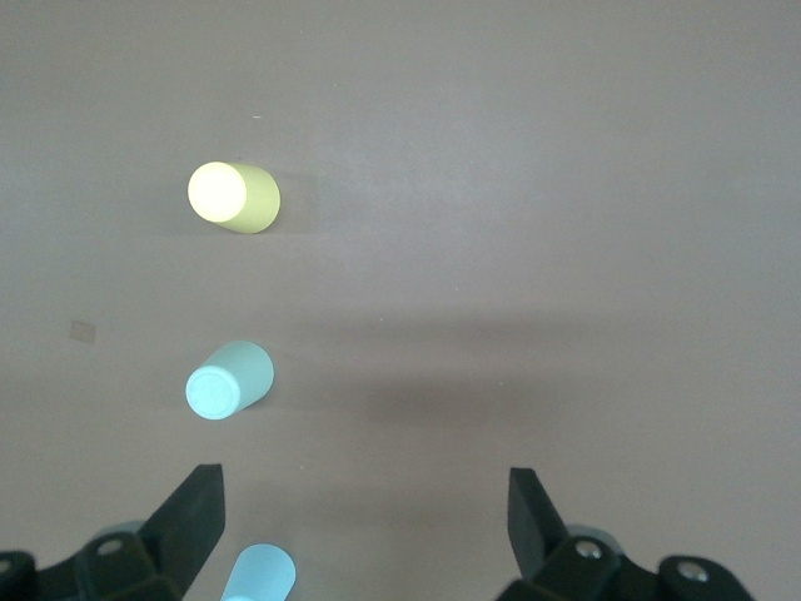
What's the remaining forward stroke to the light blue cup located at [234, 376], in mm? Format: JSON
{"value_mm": 315}
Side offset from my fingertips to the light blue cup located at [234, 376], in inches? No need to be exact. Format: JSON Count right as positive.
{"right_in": -6}
